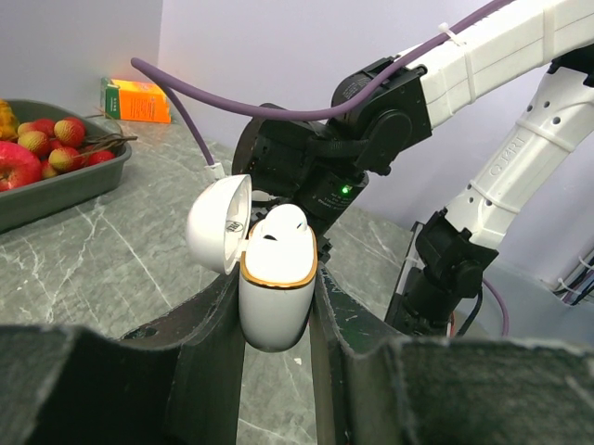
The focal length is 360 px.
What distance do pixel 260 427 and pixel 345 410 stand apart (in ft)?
1.022

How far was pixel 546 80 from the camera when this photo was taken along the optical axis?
0.368 m

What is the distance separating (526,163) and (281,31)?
1.811ft

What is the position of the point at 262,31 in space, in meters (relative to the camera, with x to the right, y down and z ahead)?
(-0.069, -0.399, 0.746)

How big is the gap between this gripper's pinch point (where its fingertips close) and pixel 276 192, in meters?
0.173

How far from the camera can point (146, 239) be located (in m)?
0.496

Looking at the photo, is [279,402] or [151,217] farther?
[151,217]

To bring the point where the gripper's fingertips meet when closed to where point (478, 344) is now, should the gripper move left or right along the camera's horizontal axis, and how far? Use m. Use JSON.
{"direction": "right", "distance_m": 0.023}

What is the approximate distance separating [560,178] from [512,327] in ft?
0.939

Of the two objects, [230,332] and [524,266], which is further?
[524,266]

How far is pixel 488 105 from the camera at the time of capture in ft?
2.079

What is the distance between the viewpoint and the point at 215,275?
0.475 m

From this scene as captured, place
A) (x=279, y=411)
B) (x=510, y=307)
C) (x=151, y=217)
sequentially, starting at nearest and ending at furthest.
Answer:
1. (x=279, y=411)
2. (x=151, y=217)
3. (x=510, y=307)

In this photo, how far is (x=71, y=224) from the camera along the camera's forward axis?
18.82 inches

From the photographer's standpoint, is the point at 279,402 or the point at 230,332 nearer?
the point at 230,332

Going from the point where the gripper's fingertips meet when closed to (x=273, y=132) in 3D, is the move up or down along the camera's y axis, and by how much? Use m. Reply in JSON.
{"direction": "up", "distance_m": 0.091}

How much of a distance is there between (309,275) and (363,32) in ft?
2.250

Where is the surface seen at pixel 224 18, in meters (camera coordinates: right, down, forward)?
(-0.153, -0.442, 0.769)

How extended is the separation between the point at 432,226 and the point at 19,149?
536 mm

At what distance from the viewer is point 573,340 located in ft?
1.874

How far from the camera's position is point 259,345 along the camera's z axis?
10.9cm

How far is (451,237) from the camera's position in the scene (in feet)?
1.412

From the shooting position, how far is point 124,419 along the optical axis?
0.046 metres

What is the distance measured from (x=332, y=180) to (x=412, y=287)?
0.269 meters

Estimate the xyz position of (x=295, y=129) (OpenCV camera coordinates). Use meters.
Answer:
(0.000, -0.076, 0.290)

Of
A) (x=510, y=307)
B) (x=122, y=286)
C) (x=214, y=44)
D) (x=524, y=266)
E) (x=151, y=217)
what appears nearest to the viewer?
(x=122, y=286)

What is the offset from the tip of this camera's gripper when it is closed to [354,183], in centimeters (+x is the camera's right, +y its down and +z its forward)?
(5.8, -5.5, 17.5)
